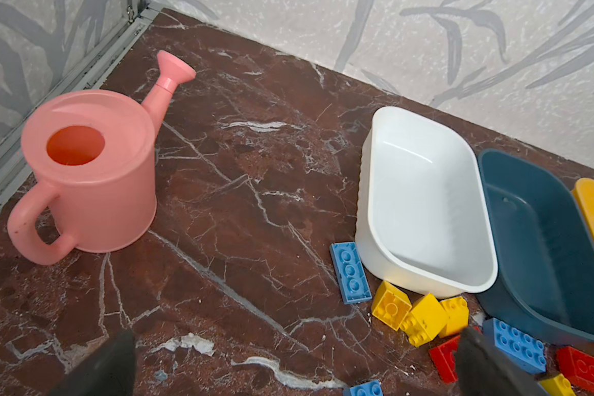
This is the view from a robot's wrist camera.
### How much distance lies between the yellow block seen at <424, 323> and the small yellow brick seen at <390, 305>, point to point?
My estimate is 37 mm.

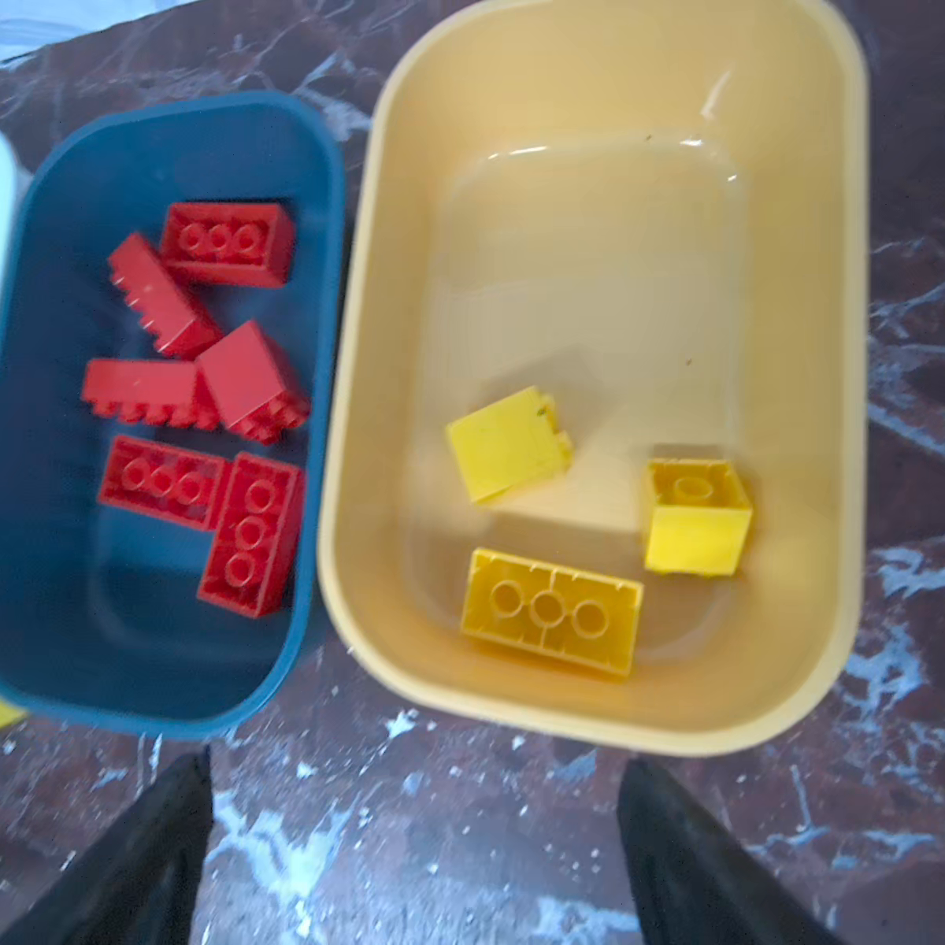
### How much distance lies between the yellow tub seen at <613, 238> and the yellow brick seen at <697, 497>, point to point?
My estimate is 117 mm.

